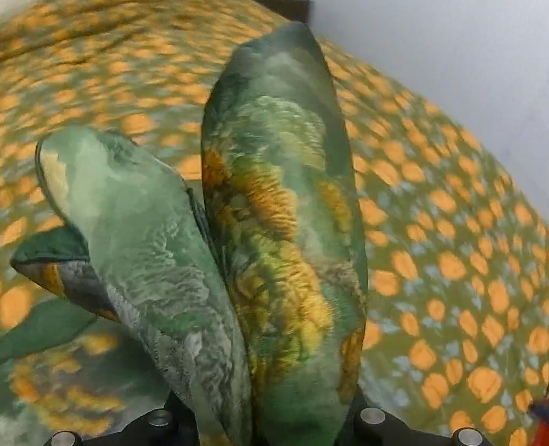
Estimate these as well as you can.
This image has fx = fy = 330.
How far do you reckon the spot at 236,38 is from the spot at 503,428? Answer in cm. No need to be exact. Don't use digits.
one hundred seven centimetres
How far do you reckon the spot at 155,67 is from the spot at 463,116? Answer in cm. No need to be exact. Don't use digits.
one hundred thirty-seven centimetres
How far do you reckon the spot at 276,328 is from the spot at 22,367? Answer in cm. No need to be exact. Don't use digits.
thirty-one centimetres
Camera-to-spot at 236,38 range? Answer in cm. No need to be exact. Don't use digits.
eighty-six centimetres
